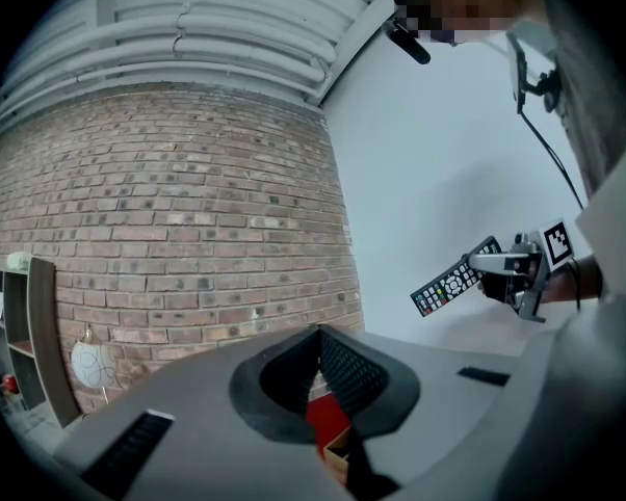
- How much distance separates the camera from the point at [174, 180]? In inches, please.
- Approx. 19.0 inches
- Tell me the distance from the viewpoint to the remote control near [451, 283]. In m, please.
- Approx. 0.204 metres
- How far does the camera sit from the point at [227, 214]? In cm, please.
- Approx. 57.1 centimetres
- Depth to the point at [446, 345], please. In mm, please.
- Approx. 419 millimetres
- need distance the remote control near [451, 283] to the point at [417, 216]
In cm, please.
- Approx. 43.5 centimetres
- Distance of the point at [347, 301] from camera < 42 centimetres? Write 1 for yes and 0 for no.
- 0
